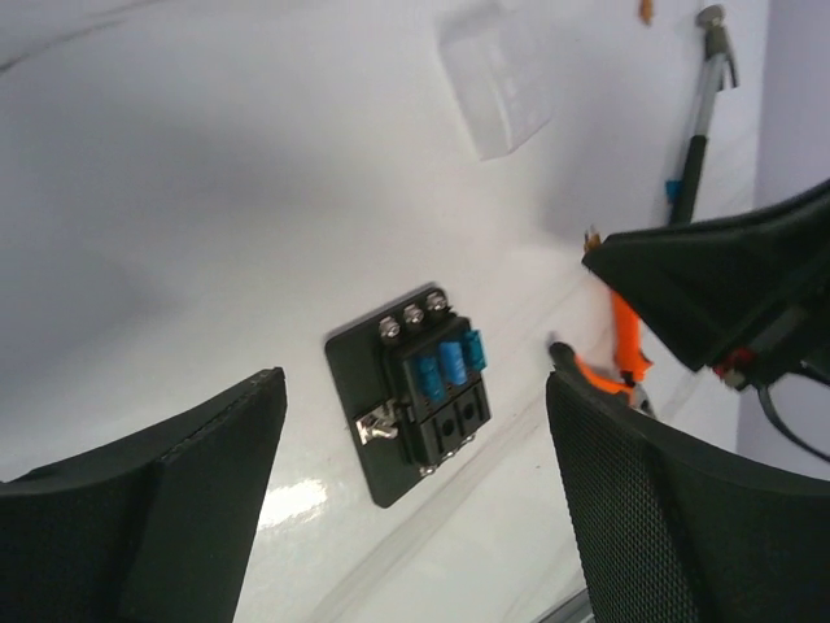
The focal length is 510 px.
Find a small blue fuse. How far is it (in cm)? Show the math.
Position in the image: (431, 379)
Opposite edges: (426, 357), (435, 401)
Apparent size = √((435 − 426)² + (401 − 357)²) = 45 px
True size ≈ 2.0 cm
Distance from the camera = focal length × true size ÷ apparent size = 510 × 2.0 ÷ 45 = 22.7 cm
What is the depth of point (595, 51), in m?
0.335
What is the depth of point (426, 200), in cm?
24.1
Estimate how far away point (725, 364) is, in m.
0.231
